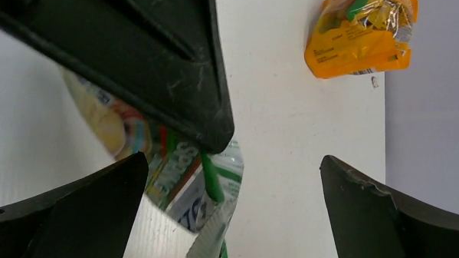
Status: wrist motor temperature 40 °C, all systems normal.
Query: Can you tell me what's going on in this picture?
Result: A close-up view shows dark gripper fingers and a large black part over a pale surface, with a blurry colourful packet on the left and a shiny orange packet at the top right.
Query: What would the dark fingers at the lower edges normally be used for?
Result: They are normally used for gripping and picking up objects.
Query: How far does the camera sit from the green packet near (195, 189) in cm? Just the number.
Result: 13.3
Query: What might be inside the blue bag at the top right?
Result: The bag is orange, not blue.
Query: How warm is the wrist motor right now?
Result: The wrist motor is at 40 °C.
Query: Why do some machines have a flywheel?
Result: A flywheel stores rotational energy and helps keep the machine's speed steady.
